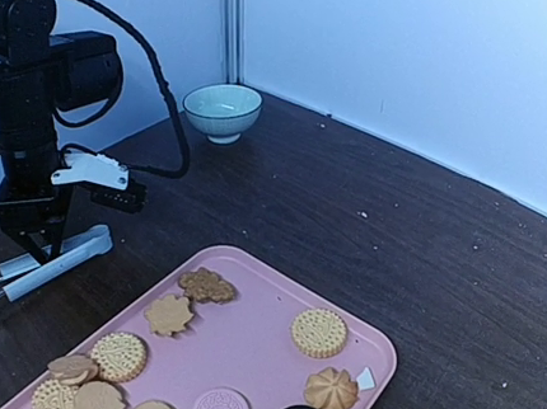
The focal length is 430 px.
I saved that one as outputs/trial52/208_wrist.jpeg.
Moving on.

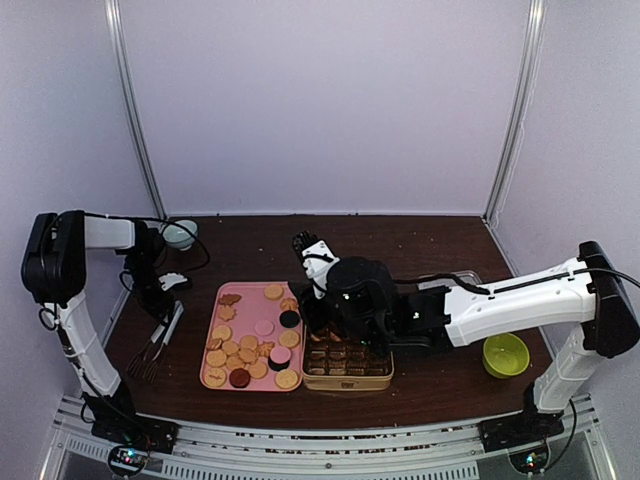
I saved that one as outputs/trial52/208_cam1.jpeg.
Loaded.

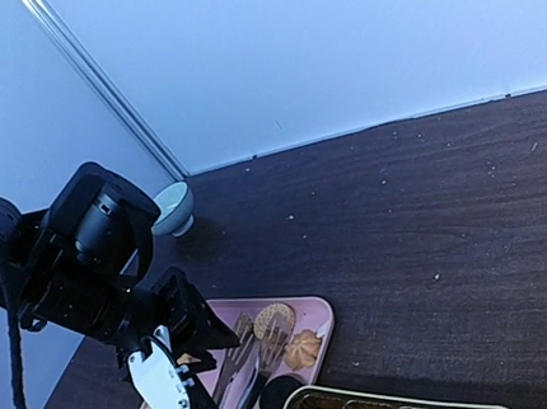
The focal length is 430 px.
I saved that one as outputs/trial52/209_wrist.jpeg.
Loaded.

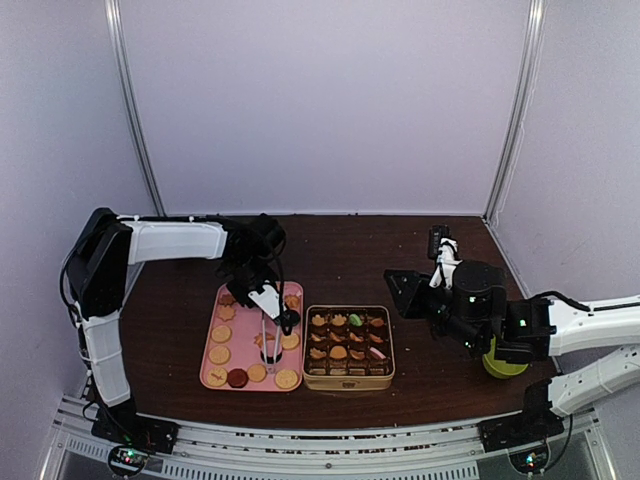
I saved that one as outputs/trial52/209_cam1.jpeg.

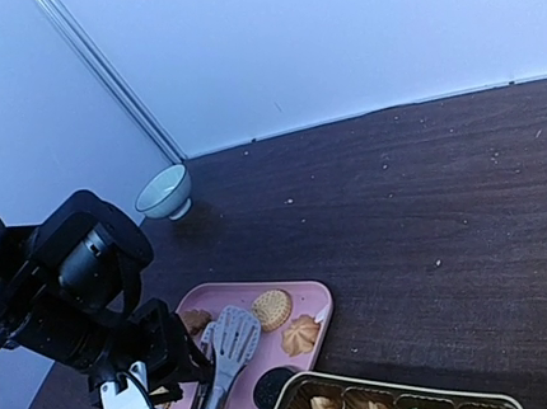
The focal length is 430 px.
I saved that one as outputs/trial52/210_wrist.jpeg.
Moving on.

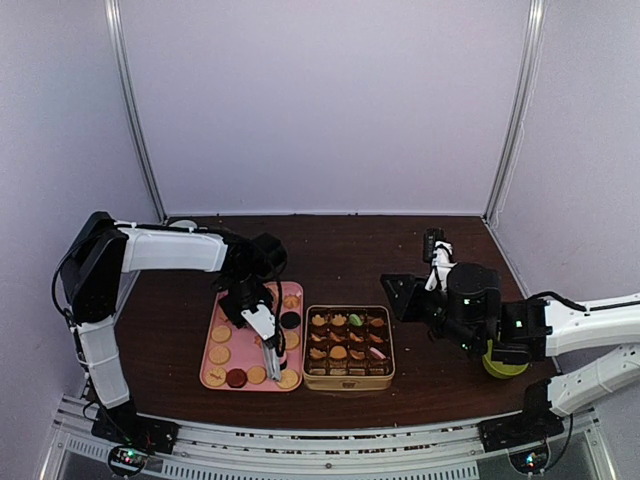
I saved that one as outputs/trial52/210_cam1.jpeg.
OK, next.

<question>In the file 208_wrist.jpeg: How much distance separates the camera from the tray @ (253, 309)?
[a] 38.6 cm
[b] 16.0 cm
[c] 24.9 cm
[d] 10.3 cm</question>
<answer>a</answer>
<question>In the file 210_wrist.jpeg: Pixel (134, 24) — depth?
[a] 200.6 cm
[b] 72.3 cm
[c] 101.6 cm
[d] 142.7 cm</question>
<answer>b</answer>
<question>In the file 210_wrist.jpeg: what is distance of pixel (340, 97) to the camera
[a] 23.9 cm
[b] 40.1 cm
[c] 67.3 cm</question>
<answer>c</answer>
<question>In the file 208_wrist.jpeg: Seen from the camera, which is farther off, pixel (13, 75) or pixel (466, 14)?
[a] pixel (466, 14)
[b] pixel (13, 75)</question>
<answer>a</answer>
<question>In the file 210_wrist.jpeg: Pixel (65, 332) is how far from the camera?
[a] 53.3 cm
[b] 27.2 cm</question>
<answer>b</answer>
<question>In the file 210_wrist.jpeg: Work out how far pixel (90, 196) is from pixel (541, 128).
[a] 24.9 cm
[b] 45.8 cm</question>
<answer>b</answer>
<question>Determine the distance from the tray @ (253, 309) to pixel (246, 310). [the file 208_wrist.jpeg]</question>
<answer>0.7 cm</answer>
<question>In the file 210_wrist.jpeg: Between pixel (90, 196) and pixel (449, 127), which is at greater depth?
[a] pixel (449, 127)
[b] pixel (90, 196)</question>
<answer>a</answer>
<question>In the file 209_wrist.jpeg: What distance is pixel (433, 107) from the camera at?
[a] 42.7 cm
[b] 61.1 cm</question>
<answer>b</answer>
